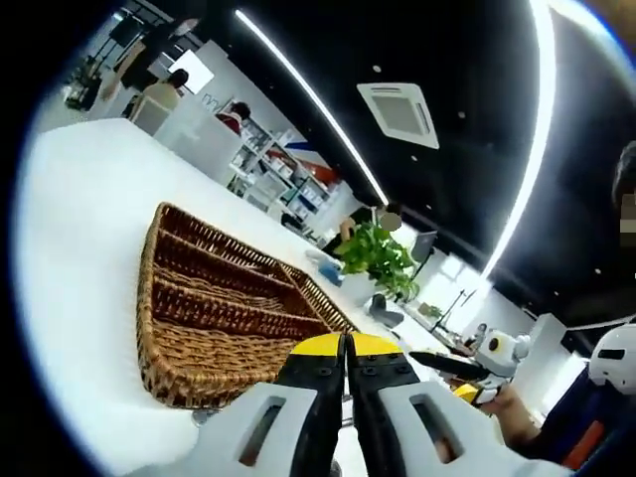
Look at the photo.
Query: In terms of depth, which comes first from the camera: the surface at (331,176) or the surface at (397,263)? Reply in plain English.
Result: The surface at (397,263).
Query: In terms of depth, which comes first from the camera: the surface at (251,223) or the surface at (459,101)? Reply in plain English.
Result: The surface at (251,223).
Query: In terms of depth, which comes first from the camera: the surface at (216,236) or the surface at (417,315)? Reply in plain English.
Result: The surface at (216,236).
